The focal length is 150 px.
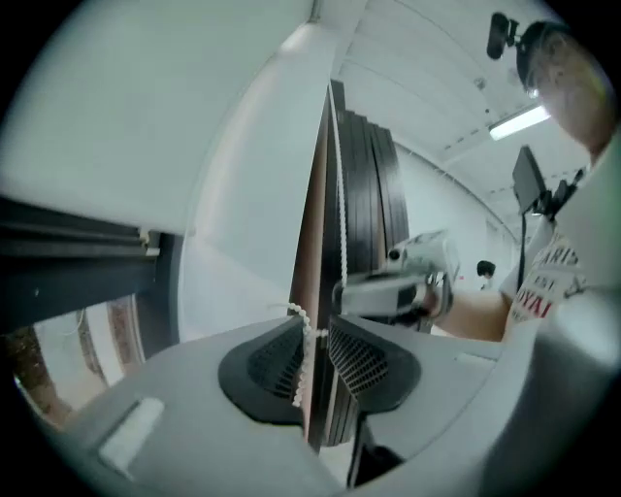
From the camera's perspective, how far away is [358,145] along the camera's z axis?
0.511 meters

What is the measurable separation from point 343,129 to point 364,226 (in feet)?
1.366

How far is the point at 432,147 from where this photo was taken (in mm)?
1392

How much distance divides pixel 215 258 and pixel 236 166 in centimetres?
20.9

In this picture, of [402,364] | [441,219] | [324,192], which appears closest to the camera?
[402,364]

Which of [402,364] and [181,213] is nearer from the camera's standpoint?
[402,364]

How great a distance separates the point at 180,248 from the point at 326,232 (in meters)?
0.344

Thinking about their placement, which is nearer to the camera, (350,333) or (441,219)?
(350,333)

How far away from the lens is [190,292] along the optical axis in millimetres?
253

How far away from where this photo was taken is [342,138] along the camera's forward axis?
1.631 feet

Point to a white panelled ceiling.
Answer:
(427,69)

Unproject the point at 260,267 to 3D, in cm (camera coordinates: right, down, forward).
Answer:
(-10.3, 4.2, 28.7)

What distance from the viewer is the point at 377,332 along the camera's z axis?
0.216 feet

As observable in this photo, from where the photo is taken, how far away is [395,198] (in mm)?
530

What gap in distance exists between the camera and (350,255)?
48.8 cm

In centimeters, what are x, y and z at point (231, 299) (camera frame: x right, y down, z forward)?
(-16.4, 10.9, 27.0)

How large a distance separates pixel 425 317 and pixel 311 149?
407 millimetres

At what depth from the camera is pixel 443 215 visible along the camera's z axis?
1587 millimetres
